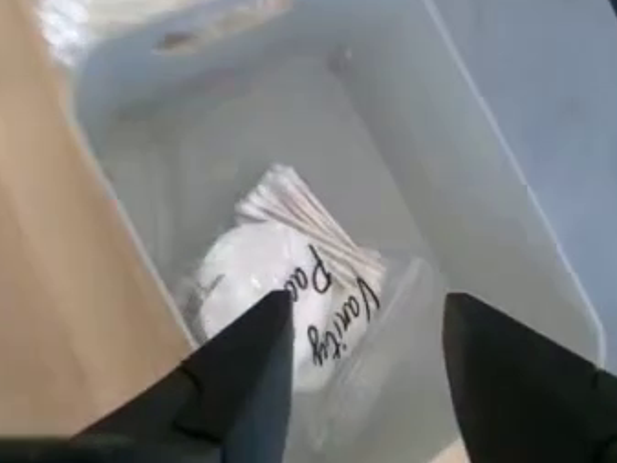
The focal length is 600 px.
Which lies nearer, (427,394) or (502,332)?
(502,332)

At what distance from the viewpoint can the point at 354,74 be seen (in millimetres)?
287

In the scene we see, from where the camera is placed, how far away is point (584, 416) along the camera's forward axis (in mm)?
63

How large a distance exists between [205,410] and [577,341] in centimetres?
21.3

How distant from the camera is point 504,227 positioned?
24.8cm

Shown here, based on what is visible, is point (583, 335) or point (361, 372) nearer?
point (583, 335)

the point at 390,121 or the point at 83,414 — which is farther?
the point at 390,121

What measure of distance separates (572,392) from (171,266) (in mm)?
214

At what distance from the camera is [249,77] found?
0.917 ft

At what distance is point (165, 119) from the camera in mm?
268

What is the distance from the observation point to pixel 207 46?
9.22 inches

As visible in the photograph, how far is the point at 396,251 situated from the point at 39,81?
0.590 ft

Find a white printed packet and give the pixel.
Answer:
(286, 286)

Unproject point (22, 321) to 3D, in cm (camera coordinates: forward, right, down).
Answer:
(24.4, -11.6, 3.6)

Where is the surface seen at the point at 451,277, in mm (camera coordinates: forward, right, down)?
(296, 71, 23)

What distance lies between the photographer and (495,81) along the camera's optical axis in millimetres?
1391

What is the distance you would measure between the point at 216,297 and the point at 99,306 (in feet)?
0.172

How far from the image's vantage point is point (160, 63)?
223 mm
